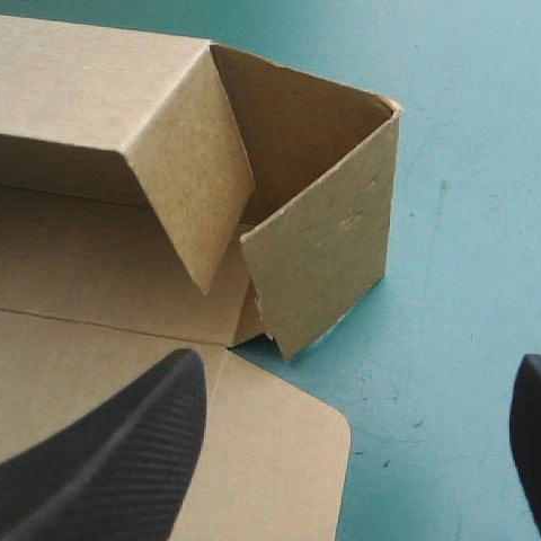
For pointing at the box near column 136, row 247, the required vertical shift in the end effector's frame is down.
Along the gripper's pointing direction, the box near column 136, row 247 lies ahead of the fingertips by 11.5 inches.
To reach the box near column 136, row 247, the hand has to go left.
